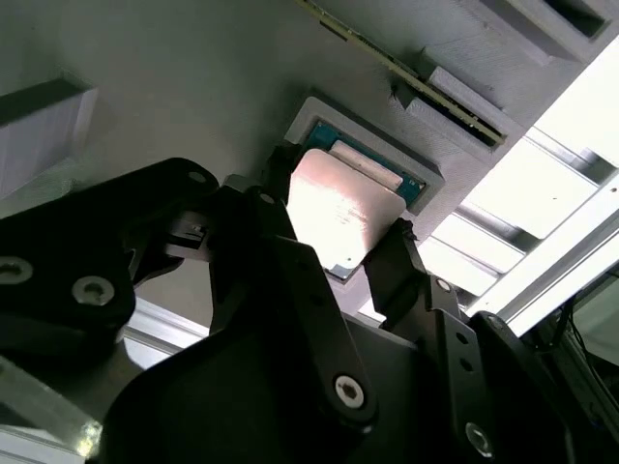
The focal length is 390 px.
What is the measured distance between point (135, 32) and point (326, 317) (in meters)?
0.117

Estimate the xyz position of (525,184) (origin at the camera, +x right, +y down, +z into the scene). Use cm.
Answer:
(8.9, -1.9, 15.6)

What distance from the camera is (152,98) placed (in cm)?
14.0

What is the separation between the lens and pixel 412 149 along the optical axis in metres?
0.143

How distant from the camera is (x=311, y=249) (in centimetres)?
9.5

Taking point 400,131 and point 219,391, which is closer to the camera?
point 219,391

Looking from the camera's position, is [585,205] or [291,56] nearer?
[291,56]

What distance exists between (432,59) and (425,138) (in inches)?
1.07

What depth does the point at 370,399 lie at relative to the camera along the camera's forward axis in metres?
0.063

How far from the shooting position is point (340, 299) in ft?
0.609

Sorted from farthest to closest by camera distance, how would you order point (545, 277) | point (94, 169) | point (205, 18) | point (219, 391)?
point (545, 277)
point (94, 169)
point (205, 18)
point (219, 391)

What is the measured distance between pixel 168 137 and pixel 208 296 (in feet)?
0.269

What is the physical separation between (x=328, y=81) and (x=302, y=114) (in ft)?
0.055

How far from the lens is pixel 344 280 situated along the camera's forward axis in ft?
0.526

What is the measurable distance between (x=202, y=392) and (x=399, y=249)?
9.1 cm

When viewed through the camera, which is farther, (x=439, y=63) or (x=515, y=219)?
(x=515, y=219)

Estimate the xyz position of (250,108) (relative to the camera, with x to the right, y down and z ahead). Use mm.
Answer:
(-21, -44, 140)

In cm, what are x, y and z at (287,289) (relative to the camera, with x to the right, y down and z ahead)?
(-0.4, 1.2, 7.7)

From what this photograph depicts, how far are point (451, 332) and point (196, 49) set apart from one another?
119 millimetres

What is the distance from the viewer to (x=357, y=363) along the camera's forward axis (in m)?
0.068

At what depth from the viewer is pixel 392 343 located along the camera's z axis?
0.290ft

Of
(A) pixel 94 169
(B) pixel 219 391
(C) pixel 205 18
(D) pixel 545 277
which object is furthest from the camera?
(D) pixel 545 277

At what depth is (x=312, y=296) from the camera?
79 mm
